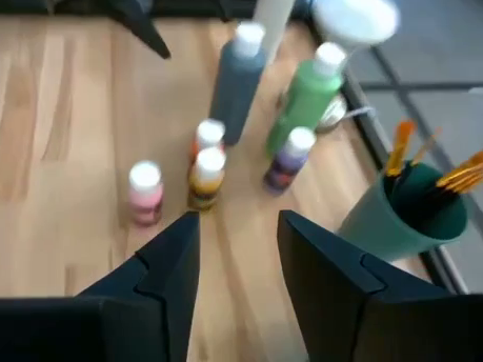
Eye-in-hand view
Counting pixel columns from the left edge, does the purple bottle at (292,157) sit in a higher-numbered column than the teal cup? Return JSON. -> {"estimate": "no"}
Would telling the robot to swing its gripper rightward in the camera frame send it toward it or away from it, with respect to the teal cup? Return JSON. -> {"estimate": "toward it"}
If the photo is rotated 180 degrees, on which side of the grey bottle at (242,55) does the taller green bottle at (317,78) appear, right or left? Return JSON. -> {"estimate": "left"}
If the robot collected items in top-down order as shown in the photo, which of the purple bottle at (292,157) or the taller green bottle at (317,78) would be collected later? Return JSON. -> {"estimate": "the purple bottle"}
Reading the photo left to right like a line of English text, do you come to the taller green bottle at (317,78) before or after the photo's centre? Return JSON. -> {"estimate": "after"}
